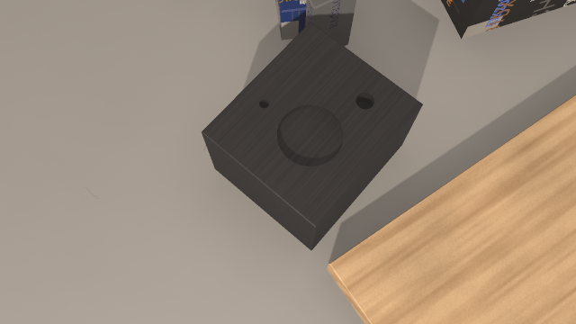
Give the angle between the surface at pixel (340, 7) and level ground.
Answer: 90 deg.
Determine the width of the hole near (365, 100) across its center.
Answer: 8 millimeters.
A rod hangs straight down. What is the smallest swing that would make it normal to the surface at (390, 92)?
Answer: 0 deg.
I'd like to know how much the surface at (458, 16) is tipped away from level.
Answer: 90 deg.
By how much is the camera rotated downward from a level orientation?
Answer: 70 deg.
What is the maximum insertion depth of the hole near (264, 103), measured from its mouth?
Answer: 3 millimeters.
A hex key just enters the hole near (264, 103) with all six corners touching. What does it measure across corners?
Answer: 4 millimeters.
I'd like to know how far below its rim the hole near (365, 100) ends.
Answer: 9 millimeters.
